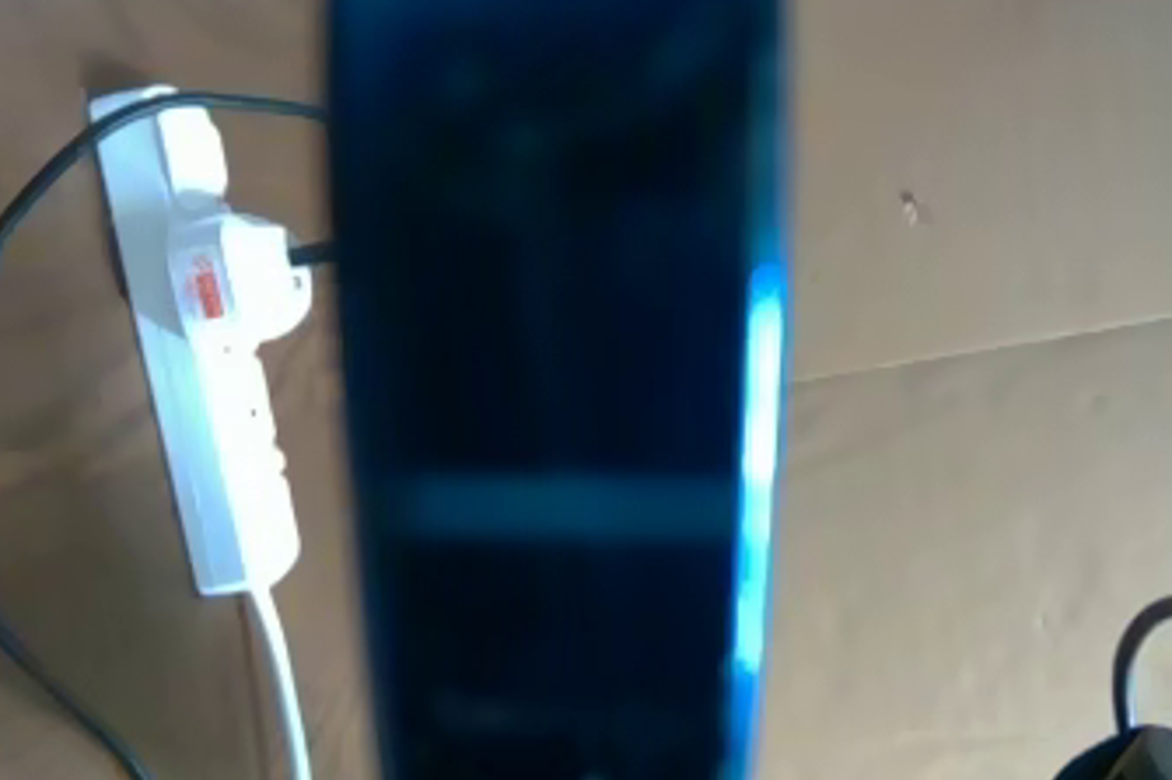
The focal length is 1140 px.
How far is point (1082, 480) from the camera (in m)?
0.830
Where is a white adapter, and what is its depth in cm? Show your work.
Position in the image: (222, 292)
Endpoints: (177, 109), (286, 575)
Span in pixels = sqrt((286 - 177)^2 + (575 - 109)^2) = 479 px
True span: about 19.7 cm
Distance = focal length * true span / span in pixels = 1140 * 19.7 / 479 = 46.9 cm
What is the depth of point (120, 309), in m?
0.440
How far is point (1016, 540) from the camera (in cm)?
84.4
